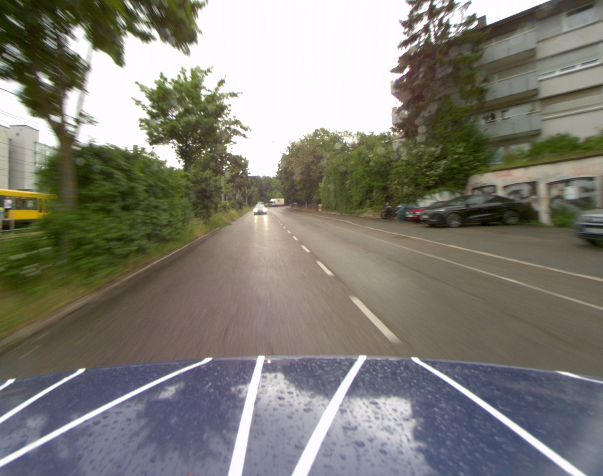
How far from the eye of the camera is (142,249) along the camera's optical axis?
305 inches

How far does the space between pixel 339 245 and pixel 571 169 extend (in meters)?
11.0

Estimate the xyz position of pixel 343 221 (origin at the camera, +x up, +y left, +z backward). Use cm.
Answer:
(142, -316, -2459)

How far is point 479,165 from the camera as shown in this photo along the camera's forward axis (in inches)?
807

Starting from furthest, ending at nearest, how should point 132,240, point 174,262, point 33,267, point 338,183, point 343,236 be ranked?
point 338,183
point 343,236
point 174,262
point 132,240
point 33,267

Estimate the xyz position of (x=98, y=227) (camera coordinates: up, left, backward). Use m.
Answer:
(0.21, 4.34, -5.87)

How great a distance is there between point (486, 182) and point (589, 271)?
13.3m

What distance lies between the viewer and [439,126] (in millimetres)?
21173

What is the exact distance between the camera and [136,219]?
6983 mm

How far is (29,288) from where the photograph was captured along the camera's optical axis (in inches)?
177

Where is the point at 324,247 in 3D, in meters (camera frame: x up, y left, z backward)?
(-0.30, -0.74, -11.57)

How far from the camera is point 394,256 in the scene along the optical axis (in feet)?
31.9

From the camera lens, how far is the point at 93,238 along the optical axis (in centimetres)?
563

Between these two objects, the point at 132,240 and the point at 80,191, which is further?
the point at 132,240

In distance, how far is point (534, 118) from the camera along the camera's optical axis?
71.5 feet

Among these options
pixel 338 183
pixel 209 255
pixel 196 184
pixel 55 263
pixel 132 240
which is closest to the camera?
pixel 55 263

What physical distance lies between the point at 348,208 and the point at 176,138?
19647 mm

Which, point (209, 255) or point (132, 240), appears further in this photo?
point (209, 255)

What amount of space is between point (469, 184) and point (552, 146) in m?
4.64

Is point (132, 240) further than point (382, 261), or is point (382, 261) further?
point (382, 261)

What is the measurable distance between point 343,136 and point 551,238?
45.9 metres

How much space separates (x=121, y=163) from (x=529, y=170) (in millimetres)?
18792

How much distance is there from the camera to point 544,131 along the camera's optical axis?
885 inches
